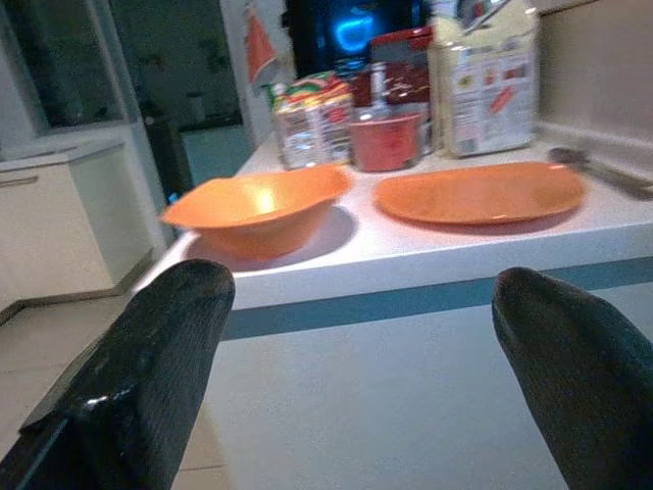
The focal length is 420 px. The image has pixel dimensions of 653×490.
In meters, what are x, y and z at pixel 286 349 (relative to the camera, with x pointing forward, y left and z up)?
(0.384, 0.042, -0.096)

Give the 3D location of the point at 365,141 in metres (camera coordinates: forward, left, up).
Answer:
(0.621, -0.052, 0.158)

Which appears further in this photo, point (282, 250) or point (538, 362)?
point (282, 250)

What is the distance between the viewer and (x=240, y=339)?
1.238ft

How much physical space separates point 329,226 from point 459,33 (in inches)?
15.07

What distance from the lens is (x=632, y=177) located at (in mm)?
445

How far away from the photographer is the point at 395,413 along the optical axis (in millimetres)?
422

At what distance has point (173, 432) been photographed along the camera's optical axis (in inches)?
2.79

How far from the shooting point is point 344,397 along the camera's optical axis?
0.410 m

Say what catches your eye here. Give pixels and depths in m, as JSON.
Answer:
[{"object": "spoon", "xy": [602, 169], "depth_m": 0.479}]

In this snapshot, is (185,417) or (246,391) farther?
(246,391)

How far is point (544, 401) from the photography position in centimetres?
8.0

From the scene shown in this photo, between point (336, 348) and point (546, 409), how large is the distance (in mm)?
316

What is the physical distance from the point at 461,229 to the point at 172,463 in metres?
0.340

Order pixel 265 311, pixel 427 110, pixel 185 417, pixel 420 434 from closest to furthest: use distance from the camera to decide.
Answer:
pixel 185 417, pixel 265 311, pixel 420 434, pixel 427 110

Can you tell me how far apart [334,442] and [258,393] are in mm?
101

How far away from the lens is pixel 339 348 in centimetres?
38.6

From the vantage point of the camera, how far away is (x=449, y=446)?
44.4 cm
